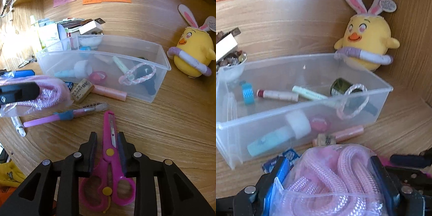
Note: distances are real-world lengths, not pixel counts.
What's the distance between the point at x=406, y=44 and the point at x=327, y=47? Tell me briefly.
About 25.0 centimetres apart.

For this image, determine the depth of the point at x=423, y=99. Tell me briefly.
Looks like 36.6 centimetres.

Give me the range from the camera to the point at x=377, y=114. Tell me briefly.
Looks like 26.0 centimetres.

